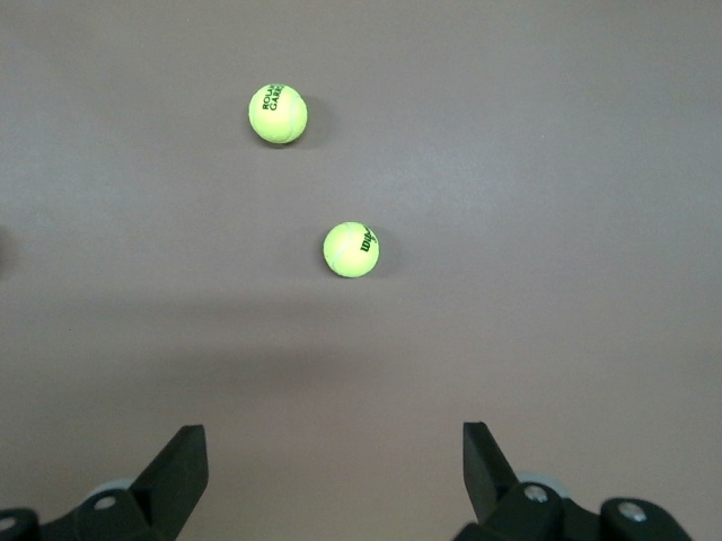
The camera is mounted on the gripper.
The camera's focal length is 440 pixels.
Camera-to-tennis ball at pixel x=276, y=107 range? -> 49.5 centimetres
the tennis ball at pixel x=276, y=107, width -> 6.6 centimetres
